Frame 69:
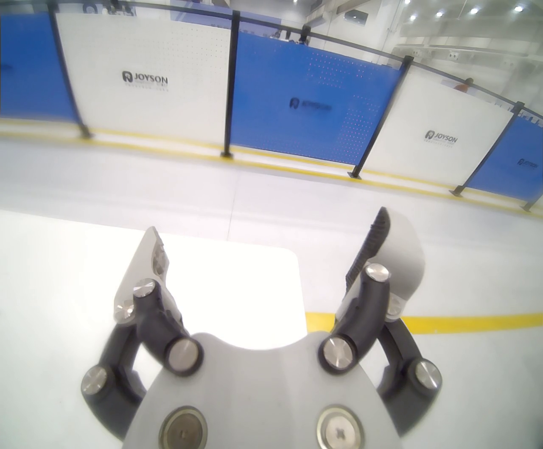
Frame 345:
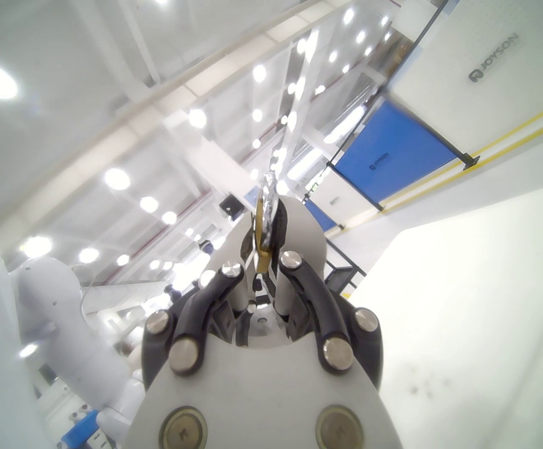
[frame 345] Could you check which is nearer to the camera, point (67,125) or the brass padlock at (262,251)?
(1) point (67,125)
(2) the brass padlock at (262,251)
2
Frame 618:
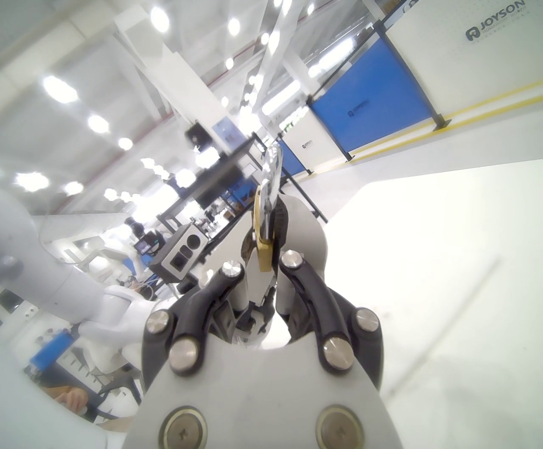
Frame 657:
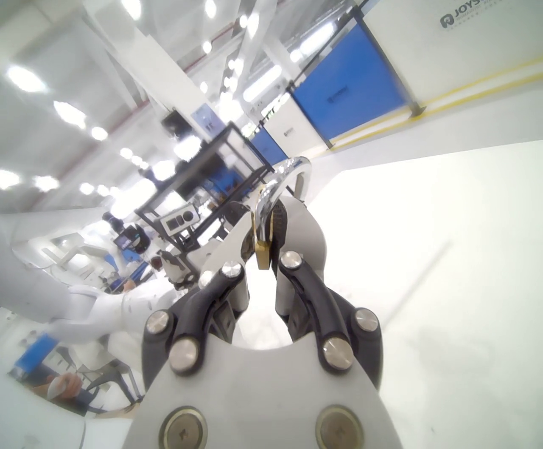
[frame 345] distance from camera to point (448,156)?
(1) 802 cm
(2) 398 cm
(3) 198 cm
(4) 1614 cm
3
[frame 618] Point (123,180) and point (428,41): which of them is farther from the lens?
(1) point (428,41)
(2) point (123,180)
2
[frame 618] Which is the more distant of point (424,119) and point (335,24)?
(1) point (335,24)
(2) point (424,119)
1
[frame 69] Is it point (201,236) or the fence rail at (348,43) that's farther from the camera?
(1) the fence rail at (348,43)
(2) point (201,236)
1
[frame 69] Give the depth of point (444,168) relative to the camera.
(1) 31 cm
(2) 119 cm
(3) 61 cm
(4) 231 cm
4
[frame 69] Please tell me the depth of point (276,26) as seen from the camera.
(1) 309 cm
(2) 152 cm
2
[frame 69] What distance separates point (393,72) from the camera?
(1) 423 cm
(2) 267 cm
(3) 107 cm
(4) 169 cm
4
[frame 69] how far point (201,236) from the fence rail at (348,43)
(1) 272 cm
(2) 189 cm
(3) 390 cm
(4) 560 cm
2
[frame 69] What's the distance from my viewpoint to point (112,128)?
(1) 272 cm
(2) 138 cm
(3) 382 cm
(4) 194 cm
4
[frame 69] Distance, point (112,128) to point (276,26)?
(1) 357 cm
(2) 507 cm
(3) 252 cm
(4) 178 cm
4
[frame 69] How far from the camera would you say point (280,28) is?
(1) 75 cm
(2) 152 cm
2
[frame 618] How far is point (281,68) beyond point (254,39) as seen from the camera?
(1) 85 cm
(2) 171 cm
1
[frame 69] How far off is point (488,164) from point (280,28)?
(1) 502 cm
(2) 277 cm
2
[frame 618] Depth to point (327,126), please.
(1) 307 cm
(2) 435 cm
1
